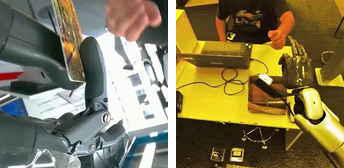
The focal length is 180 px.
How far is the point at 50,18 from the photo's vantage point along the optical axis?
2597 mm

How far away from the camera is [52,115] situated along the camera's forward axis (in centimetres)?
577.7

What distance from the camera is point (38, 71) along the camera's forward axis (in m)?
1.092

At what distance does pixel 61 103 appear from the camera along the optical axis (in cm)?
567.4
